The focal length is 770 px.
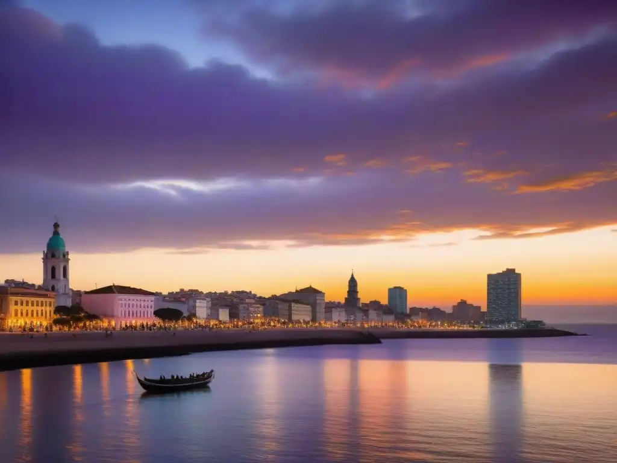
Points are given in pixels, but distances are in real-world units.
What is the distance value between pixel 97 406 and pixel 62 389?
34.2 feet

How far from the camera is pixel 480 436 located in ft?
133

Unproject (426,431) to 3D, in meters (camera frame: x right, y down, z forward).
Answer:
(6.47, 10.91, 42.03)

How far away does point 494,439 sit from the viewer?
3994 centimetres

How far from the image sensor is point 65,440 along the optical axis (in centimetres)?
3847

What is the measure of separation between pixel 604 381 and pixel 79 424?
52.2 m

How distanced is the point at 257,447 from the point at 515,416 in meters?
18.8

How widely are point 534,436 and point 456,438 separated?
175 inches

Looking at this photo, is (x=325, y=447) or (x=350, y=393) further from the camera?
(x=350, y=393)

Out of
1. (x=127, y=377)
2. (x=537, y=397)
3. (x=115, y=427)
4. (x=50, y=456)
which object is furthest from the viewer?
(x=127, y=377)

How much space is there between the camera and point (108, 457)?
1358 inches

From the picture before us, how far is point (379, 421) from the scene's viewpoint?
45.7m

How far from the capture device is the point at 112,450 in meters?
36.4

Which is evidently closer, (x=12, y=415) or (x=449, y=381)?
(x=12, y=415)

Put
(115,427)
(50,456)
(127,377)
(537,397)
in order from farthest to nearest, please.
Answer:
(127,377)
(537,397)
(115,427)
(50,456)

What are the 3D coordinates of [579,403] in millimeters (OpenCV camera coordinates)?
(19817, 12515, 56156)

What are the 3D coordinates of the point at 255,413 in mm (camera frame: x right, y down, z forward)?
(-3438, 11713, 49594)

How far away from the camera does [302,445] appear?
124 feet

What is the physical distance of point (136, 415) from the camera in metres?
48.2

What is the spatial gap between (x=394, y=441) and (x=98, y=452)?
1446cm

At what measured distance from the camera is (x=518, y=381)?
75000 mm

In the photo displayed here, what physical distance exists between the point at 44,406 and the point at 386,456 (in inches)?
1026
